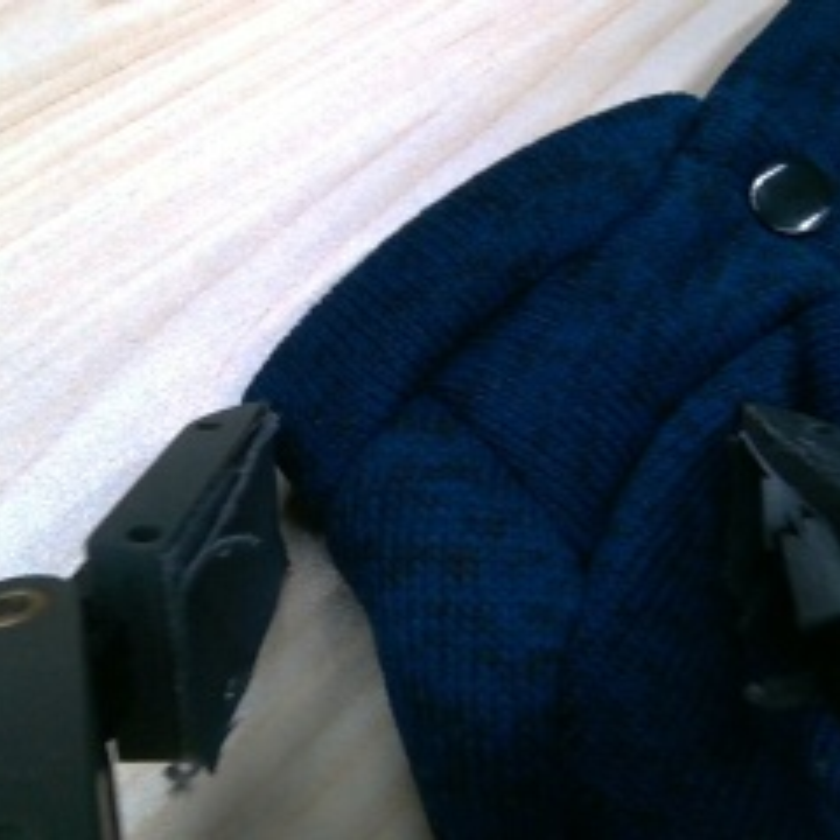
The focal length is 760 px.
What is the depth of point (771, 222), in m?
0.101
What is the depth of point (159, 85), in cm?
13.4
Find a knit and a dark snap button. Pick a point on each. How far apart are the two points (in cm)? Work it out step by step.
Knit: at (519, 526), depth ≈ 8.3 cm
Dark snap button: at (792, 194), depth ≈ 10.3 cm
Difference in the image plane ≈ 5.8 cm
Depth difference = 10.3 − 8.3 = 2.0 cm
Straight-line distance = √(difference in the image plane² + depth difference²) = √(5.8² + 2.0²) = 6.1 cm
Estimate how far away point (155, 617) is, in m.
0.064
